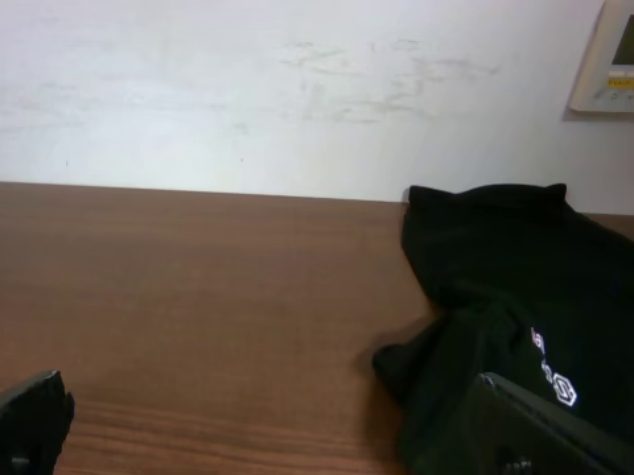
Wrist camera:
1. how far forward along the approach axis is the dark cloth near (565, 304) relative to the finger tips
26.6 centimeters
2. How far left or right should I steer the arm to line up with the dark cloth near (565, 304)?
27.8 centimeters to the right
